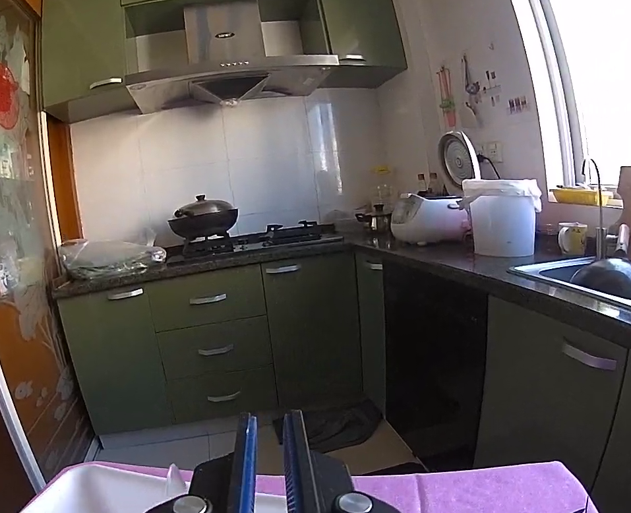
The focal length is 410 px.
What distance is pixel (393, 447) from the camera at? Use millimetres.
About 1486 mm from the camera.
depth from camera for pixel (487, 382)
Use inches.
It's roughly 35.1 in from the lens.
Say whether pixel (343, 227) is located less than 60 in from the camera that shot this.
no
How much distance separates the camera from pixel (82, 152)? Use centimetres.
Roughly 187.0 cm.
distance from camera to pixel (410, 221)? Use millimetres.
Maybe 1377 mm.
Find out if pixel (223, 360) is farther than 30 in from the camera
yes
